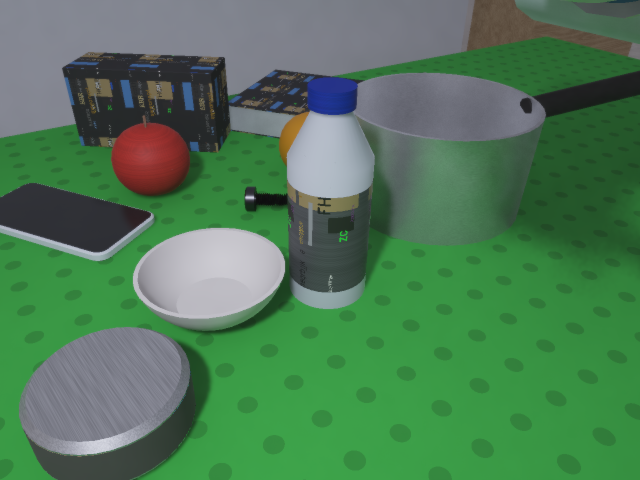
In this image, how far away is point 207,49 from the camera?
3.093ft

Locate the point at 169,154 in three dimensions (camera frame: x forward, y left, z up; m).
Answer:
(0.478, 0.135, 0.076)

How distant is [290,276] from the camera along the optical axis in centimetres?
38.9

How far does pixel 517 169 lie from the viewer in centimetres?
42.8

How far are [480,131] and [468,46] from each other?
2.341m

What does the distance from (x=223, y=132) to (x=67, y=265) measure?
255 millimetres

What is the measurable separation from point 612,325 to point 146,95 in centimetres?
48.1

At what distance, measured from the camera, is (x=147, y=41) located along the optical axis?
2.890 feet

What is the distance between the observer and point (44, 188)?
50.4 cm

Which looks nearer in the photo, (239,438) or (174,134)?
(239,438)

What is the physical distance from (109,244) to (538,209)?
0.382 m

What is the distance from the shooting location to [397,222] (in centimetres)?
44.8

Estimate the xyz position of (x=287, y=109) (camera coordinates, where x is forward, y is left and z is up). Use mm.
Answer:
(620, 38, 152)

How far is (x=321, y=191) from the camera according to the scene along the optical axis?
0.328 metres

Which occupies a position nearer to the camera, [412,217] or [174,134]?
[412,217]

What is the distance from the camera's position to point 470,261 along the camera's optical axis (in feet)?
1.412

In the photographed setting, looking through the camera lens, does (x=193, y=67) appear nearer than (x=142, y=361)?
No
